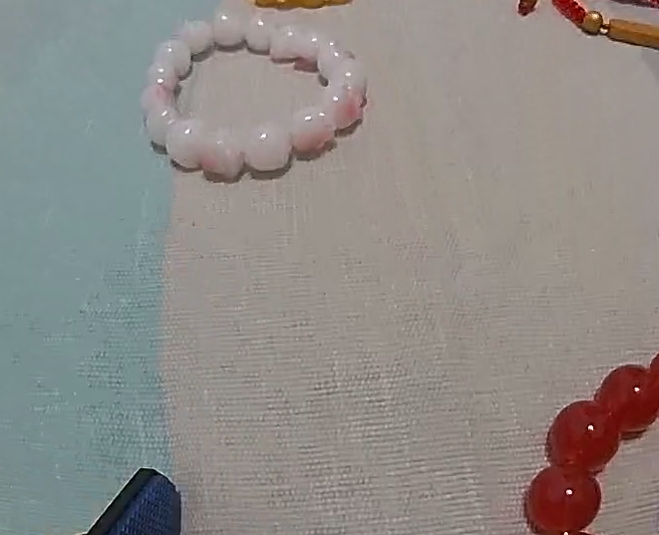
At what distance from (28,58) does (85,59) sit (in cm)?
3.2

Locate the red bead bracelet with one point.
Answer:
(563, 502)

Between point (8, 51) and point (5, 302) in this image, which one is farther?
point (8, 51)

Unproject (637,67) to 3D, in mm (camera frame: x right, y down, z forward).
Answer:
(101, -70, 180)

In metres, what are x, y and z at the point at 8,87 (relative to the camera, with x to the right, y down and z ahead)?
(-0.122, -0.068, 0.201)

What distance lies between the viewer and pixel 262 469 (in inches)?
4.39

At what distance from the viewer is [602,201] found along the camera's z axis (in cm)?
14.4

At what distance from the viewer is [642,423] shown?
0.109m

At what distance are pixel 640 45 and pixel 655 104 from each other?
0.117 feet

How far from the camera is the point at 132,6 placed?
22.9cm

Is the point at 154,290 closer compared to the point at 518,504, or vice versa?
the point at 518,504

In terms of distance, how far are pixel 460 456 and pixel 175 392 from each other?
0.192 ft

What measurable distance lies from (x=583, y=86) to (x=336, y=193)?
3.48 inches

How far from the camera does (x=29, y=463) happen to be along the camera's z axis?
0.115 metres

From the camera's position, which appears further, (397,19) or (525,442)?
(397,19)

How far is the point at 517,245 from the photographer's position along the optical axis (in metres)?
0.137

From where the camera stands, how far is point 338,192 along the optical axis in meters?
0.150

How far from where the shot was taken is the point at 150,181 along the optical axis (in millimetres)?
158
